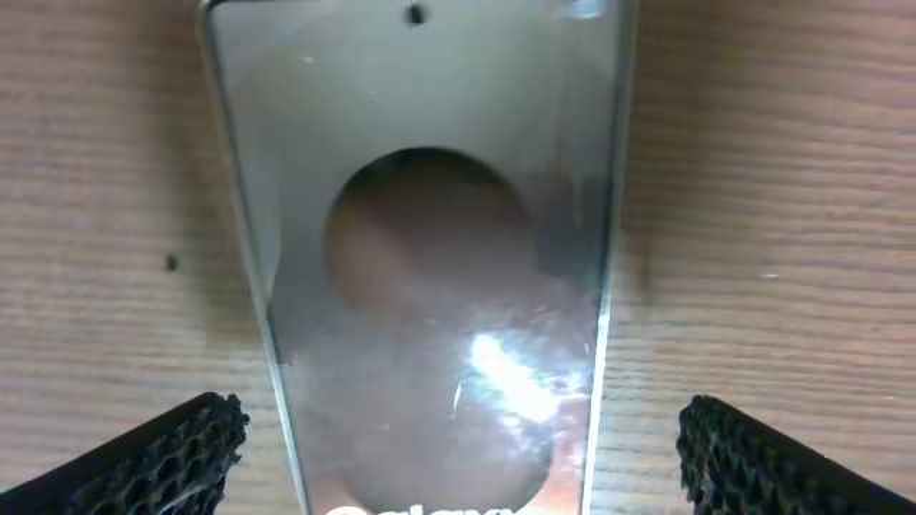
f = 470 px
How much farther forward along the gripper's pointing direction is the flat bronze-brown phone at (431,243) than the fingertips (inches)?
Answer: 0.8 inches
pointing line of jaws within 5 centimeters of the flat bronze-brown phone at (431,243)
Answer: yes
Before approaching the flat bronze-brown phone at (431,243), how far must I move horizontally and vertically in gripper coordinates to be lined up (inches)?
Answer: 0.2 inches left, then 1.2 inches up
